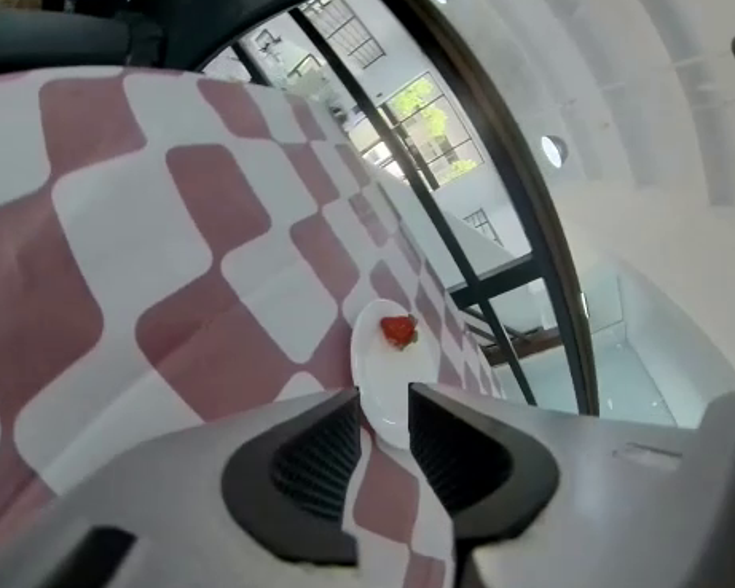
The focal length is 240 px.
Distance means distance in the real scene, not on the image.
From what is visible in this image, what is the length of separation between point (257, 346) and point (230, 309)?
1.11 inches

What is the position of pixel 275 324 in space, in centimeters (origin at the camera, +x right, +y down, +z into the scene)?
(-6.3, 2.1, 15.9)

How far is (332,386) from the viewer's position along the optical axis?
0.587ft

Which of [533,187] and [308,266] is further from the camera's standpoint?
[533,187]

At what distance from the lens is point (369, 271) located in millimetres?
284

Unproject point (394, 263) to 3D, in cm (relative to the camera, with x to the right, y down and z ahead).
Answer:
(4.0, -4.4, 34.9)

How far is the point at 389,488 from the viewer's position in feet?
0.579

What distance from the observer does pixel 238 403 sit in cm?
12.0

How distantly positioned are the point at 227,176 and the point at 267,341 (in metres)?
0.133

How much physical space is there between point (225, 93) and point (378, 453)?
1.234 ft

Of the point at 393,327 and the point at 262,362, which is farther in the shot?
the point at 393,327

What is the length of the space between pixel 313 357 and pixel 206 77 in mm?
295

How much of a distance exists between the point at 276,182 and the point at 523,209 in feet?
1.716

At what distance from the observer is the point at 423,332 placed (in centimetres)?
33.8

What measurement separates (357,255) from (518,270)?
48.3cm

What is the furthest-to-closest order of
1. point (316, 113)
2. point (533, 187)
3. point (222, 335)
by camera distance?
point (533, 187) → point (316, 113) → point (222, 335)

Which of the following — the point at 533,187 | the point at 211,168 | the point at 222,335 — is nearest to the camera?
the point at 222,335

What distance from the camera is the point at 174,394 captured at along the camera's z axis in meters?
0.096

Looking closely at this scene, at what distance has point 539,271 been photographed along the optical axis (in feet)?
1.747

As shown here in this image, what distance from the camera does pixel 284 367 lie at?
153 mm

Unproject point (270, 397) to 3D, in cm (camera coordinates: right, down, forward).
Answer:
(-5.9, 6.4, 13.7)

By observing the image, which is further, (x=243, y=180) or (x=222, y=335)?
(x=243, y=180)

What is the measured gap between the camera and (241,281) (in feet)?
0.490
